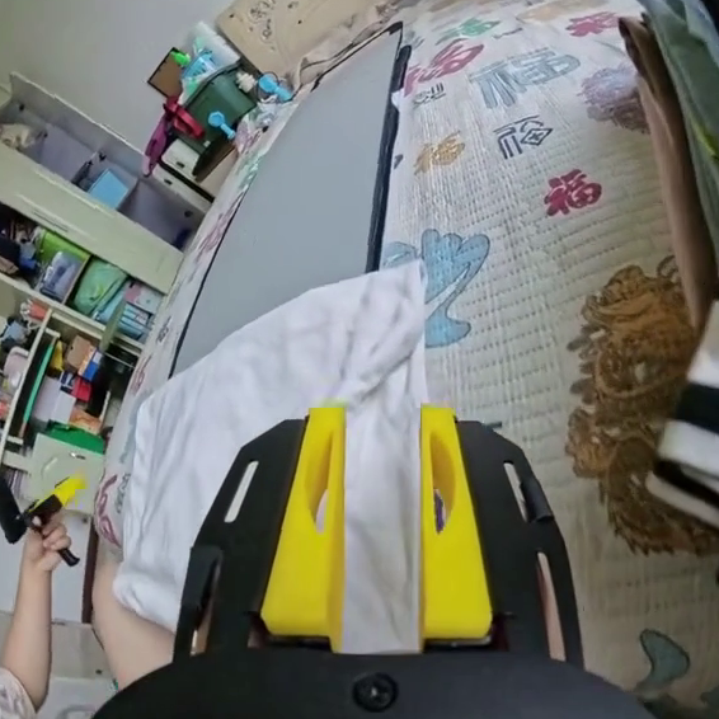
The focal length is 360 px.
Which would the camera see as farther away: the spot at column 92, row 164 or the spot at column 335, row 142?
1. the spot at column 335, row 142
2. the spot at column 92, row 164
2

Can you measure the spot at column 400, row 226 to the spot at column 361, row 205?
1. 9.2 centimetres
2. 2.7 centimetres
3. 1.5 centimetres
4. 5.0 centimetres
1

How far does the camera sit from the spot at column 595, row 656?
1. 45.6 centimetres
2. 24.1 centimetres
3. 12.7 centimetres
3

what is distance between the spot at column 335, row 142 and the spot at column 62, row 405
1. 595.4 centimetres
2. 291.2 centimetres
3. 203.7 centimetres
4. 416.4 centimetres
2

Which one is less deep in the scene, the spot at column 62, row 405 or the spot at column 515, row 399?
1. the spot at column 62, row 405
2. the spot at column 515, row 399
2

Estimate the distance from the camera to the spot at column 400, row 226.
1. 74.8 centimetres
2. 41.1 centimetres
2

